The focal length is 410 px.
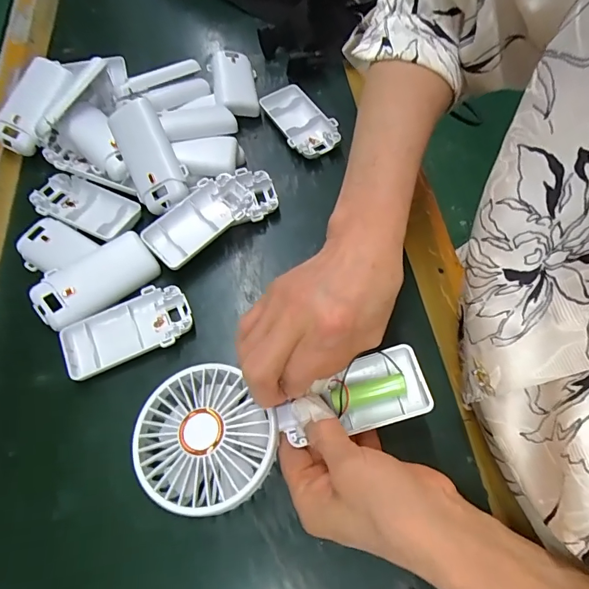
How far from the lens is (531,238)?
21.7cm

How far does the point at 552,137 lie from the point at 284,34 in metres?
0.386

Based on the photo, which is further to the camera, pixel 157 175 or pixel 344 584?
pixel 157 175

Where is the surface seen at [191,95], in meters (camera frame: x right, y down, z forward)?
(-0.106, -0.204, 0.424)

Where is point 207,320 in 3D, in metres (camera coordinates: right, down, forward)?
(-0.069, 0.021, 0.330)

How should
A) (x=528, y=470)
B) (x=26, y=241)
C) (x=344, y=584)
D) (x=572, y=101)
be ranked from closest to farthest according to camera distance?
(x=572, y=101), (x=528, y=470), (x=344, y=584), (x=26, y=241)

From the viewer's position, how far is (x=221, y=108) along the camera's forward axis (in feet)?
1.306

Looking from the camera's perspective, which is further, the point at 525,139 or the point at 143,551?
the point at 143,551

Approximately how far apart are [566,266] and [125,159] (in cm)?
34.1

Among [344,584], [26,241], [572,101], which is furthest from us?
[26,241]

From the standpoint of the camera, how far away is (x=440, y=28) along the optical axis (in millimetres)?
270

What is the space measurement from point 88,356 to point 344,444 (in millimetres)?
200

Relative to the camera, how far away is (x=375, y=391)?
0.868ft

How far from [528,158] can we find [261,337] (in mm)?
166

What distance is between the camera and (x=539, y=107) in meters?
0.196

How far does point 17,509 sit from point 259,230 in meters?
0.270

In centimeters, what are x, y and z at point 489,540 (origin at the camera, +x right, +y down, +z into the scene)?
(9.8, 12.4, 20.7)

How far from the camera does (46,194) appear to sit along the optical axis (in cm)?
38.4

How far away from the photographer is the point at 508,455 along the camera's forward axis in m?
0.229

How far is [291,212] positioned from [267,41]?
240 mm

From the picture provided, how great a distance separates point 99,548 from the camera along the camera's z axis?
0.264 meters

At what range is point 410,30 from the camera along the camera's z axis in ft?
0.886
